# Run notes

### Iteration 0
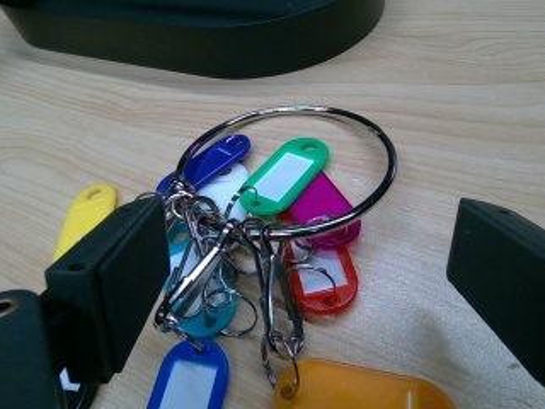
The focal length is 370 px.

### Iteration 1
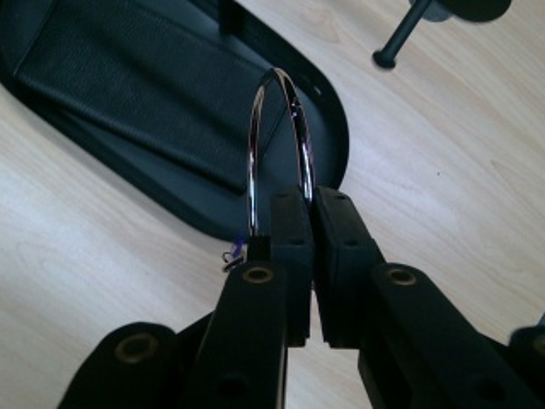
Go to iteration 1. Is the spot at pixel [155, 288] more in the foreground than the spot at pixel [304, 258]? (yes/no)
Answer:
no
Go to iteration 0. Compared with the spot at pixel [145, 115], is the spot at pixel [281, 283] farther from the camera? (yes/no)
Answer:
no

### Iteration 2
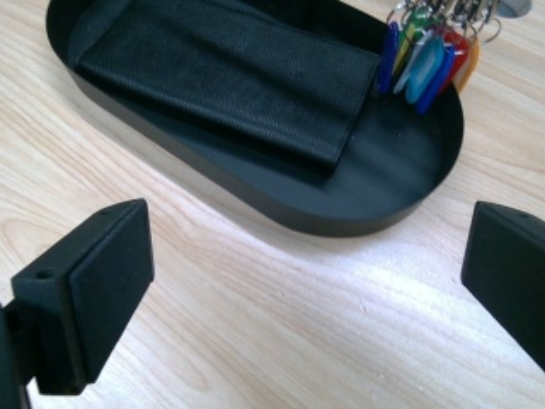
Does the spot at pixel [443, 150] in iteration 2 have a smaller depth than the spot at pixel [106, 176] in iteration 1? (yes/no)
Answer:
yes
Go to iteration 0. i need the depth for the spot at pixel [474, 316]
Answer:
110 millimeters
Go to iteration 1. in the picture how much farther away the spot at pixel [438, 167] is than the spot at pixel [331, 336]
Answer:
242 millimeters
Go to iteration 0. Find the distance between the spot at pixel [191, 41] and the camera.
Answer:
194 millimeters
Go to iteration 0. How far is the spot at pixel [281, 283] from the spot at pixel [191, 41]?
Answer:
143 millimeters
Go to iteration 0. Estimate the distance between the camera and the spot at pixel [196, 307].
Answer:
117 millimeters
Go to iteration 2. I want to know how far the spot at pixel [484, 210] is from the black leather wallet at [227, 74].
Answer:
198 millimeters
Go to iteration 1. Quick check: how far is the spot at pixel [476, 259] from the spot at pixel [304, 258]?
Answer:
307 millimeters
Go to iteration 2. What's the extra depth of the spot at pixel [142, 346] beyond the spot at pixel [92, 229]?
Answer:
116 millimeters
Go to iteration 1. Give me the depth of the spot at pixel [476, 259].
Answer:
329 millimeters
